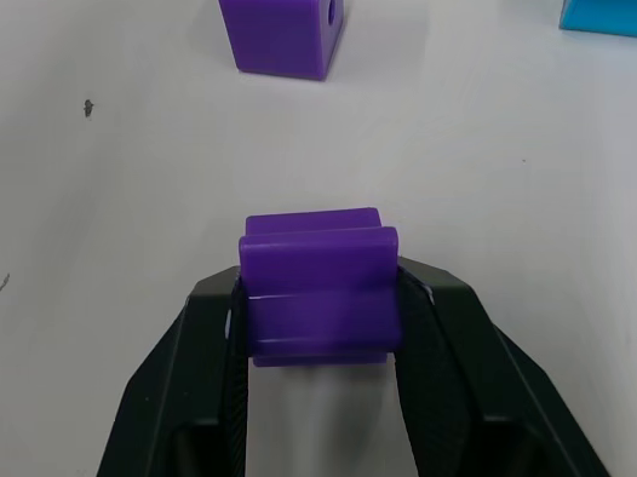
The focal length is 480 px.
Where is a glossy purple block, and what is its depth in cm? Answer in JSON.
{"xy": [316, 270], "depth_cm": 8.6}
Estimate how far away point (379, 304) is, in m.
0.085
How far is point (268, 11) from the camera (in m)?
0.129
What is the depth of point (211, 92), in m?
0.152
